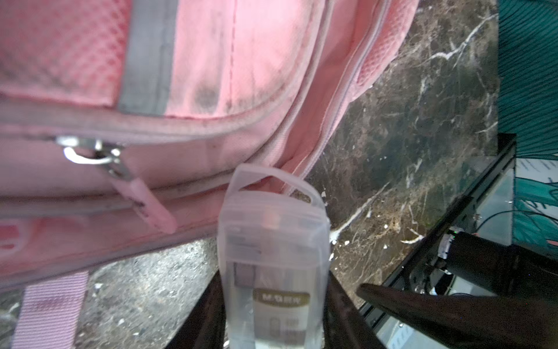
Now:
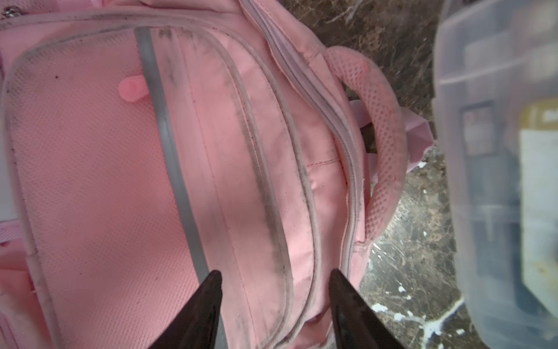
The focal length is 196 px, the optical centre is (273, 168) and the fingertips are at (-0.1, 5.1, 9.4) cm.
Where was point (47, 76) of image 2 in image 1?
out of view
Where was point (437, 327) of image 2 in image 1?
[335, 236]
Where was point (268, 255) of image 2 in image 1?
out of view
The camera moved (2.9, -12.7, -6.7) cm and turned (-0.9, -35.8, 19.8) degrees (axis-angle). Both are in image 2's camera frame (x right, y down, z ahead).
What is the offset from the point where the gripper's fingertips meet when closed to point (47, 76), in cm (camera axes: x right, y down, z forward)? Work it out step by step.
In image 1: out of view, so can't triangulate
Depth ≈ 12.5 cm
Right of the camera ≈ -14.5 cm
Down from the camera ≈ -5.5 cm
From the fingertips = (right, down, depth) − fingertips = (-14.5, -5.5, 12.5) − (-0.1, 5.1, 9.4) = (-14.4, -10.6, 3.1) cm
Would the fingertips close on that exact spot? no
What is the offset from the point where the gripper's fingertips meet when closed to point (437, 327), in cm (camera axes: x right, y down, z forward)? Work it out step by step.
In image 1: (335, 236)
Lens distortion: small
With the camera's turn undone = (335, 236) rotated by (0.9, 35.8, -19.8) degrees = (574, 204)
Shift in x = 574 − 437 = 137 px
Pixels from centre = 574 − 273 = 301 px
Depth = (focal length × move right − pixels from centre × move ahead) / shift = (196 × 2.9 − 301 × (-6.7)) / 137 = (568.4 − (-2016.7)) / 137 = 2585.1 / 137 = 18.9 cm
Right of the camera ≈ 15.8 cm
Down from the camera ≈ 14.3 cm
From the fingertips = (right, down, depth) − fingertips = (15.8, 14.3, 18.9) − (-0.1, 5.1, 9.4) = (15.9, 9.2, 9.5) cm
Would the fingertips close on that exact spot? no
